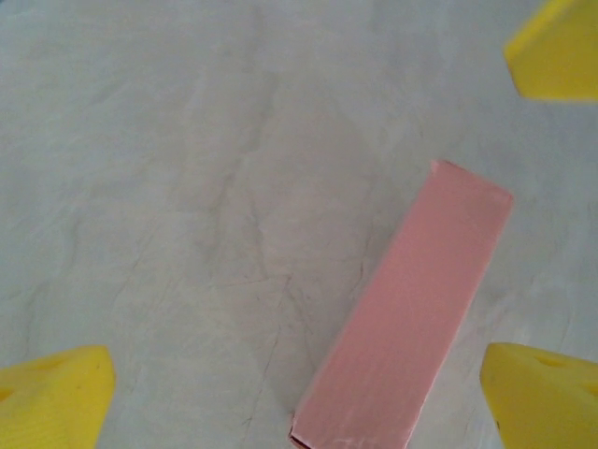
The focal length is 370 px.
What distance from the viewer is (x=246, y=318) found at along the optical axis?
0.259m

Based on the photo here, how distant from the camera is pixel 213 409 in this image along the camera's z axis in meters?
0.236

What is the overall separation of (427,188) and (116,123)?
0.279 metres

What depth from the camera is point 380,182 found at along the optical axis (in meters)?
0.302

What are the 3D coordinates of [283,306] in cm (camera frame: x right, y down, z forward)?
(-0.7, 5.8, 26.2)

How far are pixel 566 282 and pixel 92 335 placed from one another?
1.130 feet

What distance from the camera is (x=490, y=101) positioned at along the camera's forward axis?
0.337m

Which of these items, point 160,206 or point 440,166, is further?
point 160,206

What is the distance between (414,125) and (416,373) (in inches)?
9.37

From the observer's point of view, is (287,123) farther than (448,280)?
Yes

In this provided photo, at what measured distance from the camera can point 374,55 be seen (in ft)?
1.181

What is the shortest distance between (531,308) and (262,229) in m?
0.204

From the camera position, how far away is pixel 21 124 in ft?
1.074

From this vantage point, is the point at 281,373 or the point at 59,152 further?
the point at 59,152

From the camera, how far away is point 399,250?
0.565 ft

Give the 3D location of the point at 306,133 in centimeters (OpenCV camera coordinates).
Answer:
(1.2, -8.1, 32.3)

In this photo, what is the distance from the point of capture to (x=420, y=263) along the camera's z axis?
169mm

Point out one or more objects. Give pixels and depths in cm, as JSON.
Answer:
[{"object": "paper box", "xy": [420, 319], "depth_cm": 15.9}]
